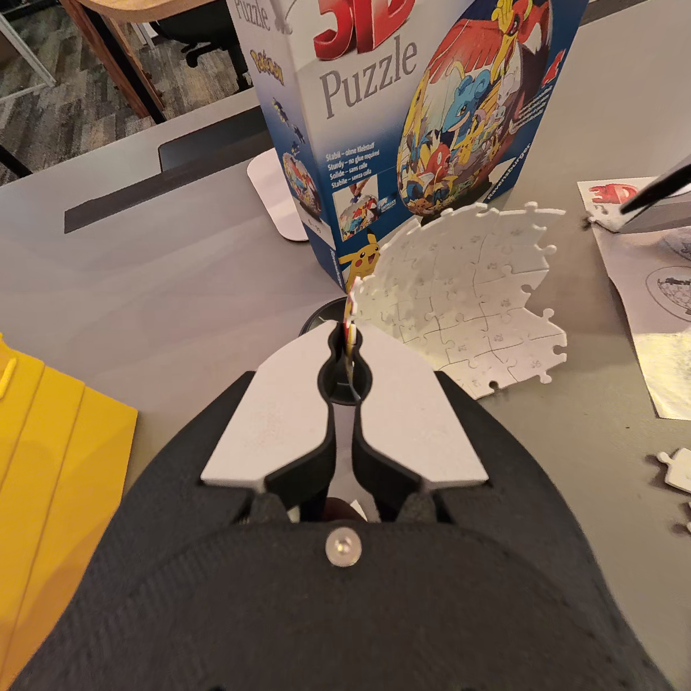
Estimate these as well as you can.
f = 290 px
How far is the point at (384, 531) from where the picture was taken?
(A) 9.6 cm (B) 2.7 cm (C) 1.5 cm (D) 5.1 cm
(D) 5.1 cm
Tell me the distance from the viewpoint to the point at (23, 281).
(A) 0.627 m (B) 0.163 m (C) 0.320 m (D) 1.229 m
(C) 0.320 m
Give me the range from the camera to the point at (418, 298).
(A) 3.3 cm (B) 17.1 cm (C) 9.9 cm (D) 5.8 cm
(B) 17.1 cm
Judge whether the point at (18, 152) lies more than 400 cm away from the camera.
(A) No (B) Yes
(A) No
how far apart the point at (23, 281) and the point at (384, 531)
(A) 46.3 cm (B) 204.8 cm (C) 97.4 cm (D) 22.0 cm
(A) 46.3 cm
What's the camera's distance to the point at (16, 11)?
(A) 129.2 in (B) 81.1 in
(A) 129.2 in
